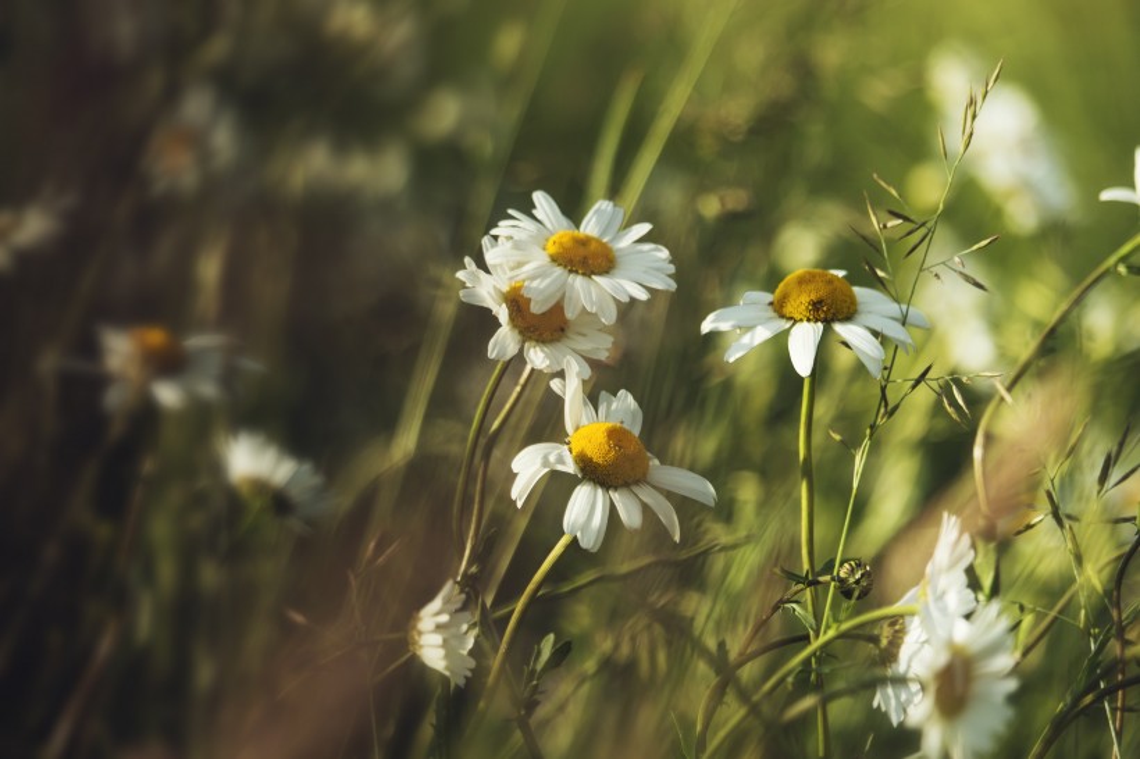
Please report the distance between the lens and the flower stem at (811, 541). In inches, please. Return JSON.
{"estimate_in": 11.4}
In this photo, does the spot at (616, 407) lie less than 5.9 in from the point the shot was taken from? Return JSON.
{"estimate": false}
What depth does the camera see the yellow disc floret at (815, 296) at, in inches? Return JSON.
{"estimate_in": 12.0}
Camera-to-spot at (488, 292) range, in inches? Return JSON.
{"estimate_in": 12.1}
